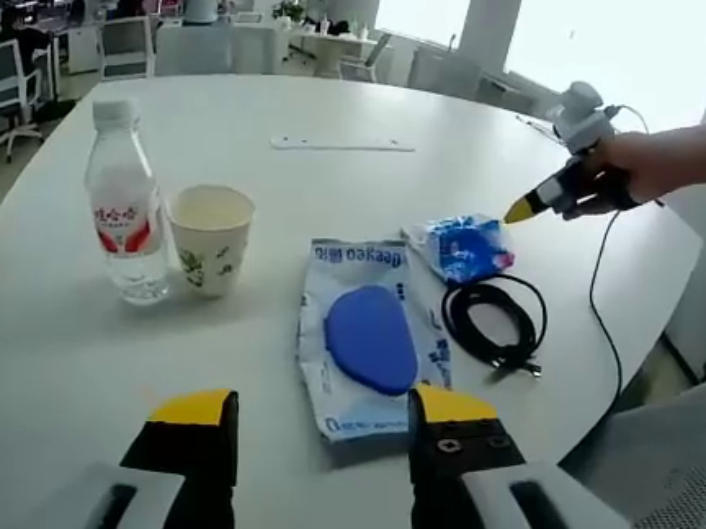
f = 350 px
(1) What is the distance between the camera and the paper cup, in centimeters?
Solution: approx. 28.9 centimeters
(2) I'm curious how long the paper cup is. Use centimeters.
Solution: approx. 9.0 centimeters
